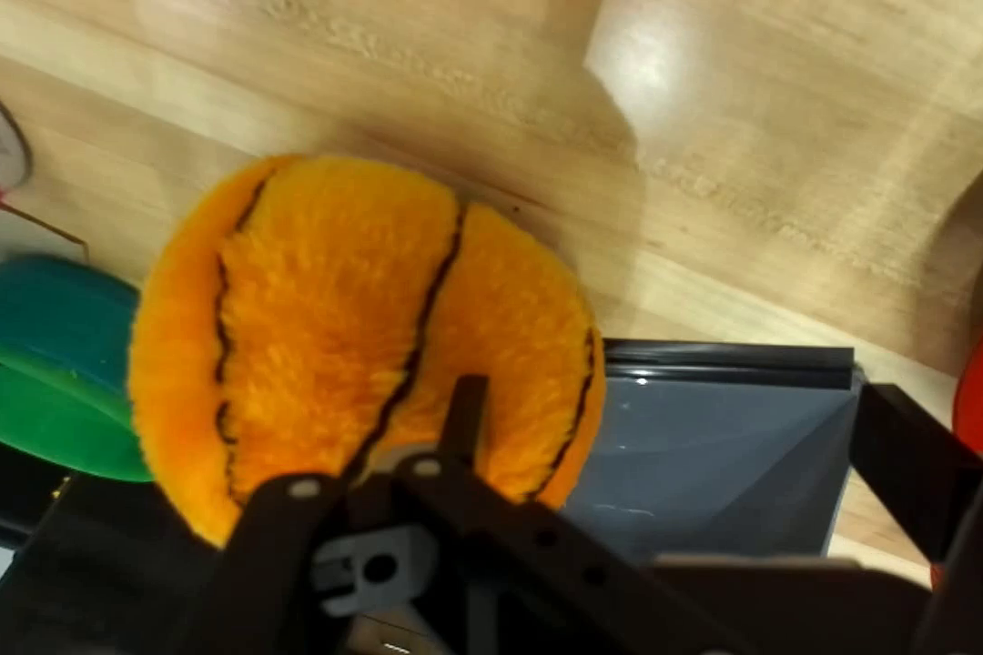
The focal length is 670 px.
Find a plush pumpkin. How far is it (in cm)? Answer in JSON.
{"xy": [342, 309], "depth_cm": 15.1}
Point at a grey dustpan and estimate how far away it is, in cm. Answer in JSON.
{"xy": [701, 454], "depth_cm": 29.1}
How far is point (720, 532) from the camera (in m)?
0.343
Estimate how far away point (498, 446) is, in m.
0.157
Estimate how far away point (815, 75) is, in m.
0.156
